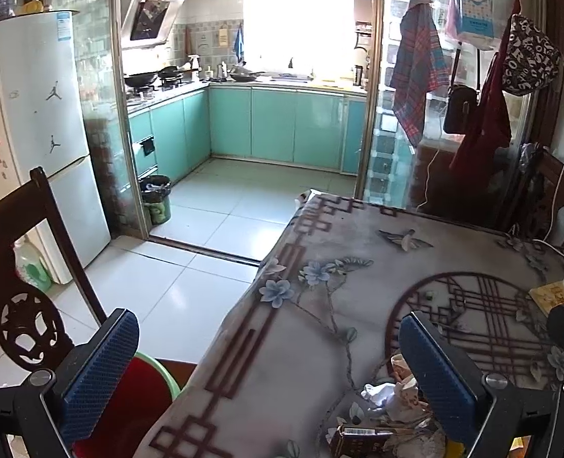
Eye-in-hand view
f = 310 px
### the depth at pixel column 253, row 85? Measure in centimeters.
~257.5 cm

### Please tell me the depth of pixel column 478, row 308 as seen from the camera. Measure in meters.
~0.501 m

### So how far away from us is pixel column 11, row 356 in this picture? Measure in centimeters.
~39.5 cm

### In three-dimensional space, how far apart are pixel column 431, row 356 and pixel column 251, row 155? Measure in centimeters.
~300.0 cm

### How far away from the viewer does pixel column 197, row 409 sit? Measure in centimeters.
~34.6 cm

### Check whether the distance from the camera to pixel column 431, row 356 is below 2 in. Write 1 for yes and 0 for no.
0

